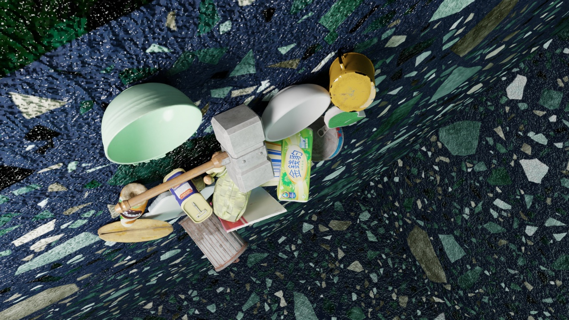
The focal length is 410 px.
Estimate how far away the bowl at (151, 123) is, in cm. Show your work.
Endpoints: (101, 121), (201, 121)
Actual size ≈ 15.1 cm
Size in the image = 201 − 101 = 100 px
Depth = focal length × actual size ÷ size in the image = 410 × 15.1 ÷ 100 = 61.9 cm
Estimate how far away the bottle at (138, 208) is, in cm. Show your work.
Endpoints: (130, 183), (130, 226)
Actual size ≈ 10.0 cm
Size in the image = 226 − 183 = 43 px
Depth = focal length × actual size ÷ size in the image = 410 × 10.0 ÷ 43 = 95.3 cm
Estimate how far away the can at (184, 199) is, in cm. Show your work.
Endpoints: (170, 172), (205, 219)
Actual size ≈ 14.1 cm
Size in the image = √((205 − 170)² + (219 − 172)²) = 59 px
Depth = focal length × actual size ÷ size in the image = 410 × 14.1 ÷ 59 = 98.0 cm
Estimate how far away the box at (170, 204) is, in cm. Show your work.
Endpoints: (142, 217), (213, 186)
Actual size ≈ 22.3 cm
Size in the image = √((213 − 142)² + (217 − 186)²) = 77 px
Depth = focal length × actual size ÷ size in the image = 410 × 22.3 ÷ 77 = 118.7 cm
